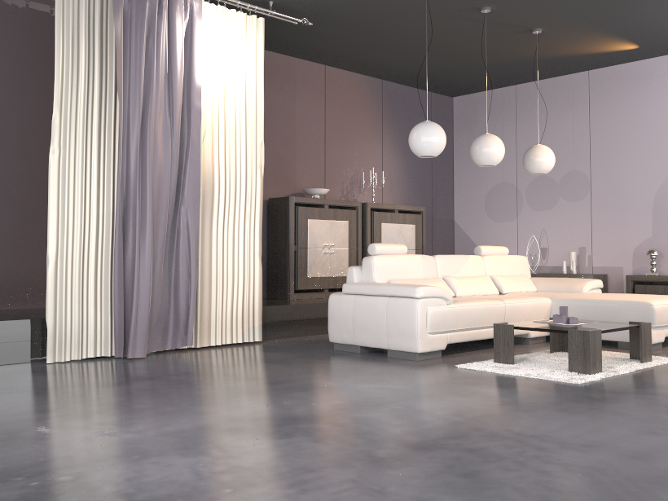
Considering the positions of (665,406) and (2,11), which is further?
(2,11)

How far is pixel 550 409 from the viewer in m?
3.56

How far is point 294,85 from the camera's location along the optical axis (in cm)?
806

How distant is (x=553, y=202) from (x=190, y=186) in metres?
5.18

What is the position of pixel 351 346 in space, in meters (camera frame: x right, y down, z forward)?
(0.13, 0.75, 5.66)

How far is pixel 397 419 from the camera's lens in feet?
10.9

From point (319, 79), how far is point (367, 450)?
20.4 feet

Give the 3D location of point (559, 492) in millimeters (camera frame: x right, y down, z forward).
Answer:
(702, 753, 2306)

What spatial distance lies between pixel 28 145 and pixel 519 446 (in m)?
4.83

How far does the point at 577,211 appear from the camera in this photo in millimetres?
8803

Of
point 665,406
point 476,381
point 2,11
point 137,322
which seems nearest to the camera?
point 665,406

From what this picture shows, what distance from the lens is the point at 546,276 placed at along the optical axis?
340 inches

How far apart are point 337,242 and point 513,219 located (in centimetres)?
275

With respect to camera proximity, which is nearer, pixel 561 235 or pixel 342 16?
pixel 342 16

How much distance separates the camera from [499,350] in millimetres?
5012

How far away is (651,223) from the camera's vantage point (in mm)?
8177

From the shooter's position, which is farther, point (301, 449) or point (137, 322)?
point (137, 322)

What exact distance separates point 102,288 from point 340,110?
14.0ft

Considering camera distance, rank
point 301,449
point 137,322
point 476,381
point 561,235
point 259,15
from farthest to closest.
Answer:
point 561,235
point 259,15
point 137,322
point 476,381
point 301,449

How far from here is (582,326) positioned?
196 inches

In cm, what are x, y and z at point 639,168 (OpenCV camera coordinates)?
(348, -94, 826)

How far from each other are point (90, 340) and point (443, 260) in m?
3.07

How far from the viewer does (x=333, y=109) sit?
849cm
